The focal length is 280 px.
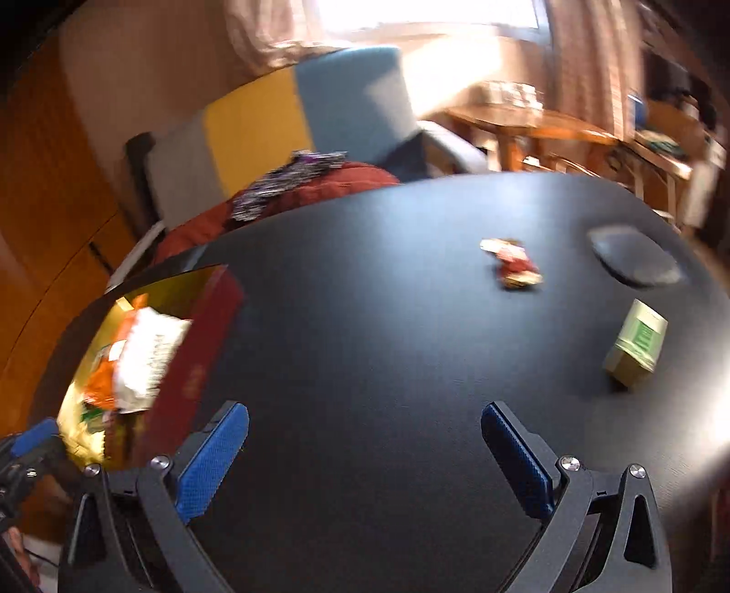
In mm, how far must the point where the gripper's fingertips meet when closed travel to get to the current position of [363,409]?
77

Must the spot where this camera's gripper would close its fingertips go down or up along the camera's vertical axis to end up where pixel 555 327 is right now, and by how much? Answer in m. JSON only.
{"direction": "up", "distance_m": 0.030}

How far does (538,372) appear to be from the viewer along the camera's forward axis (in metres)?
0.18

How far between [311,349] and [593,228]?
39.1 centimetres

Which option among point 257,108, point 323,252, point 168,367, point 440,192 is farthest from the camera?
point 257,108

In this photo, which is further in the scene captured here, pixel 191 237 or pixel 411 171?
pixel 411 171

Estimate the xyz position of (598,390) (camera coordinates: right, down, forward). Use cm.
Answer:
(17.9, 5.4, 15.3)

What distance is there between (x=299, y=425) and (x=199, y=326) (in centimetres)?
13.4

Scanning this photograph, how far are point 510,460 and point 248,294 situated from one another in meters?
0.33

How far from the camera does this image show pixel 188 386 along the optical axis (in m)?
0.21

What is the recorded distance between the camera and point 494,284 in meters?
0.25

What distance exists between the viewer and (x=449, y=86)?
0.89m

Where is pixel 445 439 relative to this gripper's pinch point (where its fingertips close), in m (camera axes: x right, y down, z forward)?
(0.053, 0.044, 0.041)

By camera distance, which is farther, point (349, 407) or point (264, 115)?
point (264, 115)

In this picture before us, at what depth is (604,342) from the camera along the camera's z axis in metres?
0.18

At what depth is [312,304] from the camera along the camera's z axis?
0.29 metres

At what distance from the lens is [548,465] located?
6.3 centimetres

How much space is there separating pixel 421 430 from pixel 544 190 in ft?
1.39

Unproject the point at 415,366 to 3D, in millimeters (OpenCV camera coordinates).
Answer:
(40, 36, 215)

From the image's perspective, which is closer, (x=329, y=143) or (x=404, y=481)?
(x=404, y=481)

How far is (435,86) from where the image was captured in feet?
2.93

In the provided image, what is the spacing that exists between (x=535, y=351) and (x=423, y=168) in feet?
2.89

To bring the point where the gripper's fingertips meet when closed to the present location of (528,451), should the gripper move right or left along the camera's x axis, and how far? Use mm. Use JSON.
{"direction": "right", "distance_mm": 52}

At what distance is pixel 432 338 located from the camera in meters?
0.23

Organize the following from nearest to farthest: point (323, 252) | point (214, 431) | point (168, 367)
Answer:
point (214, 431)
point (168, 367)
point (323, 252)

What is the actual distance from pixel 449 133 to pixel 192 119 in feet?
3.13

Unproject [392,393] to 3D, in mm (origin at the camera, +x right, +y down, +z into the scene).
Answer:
(21, 55, 204)
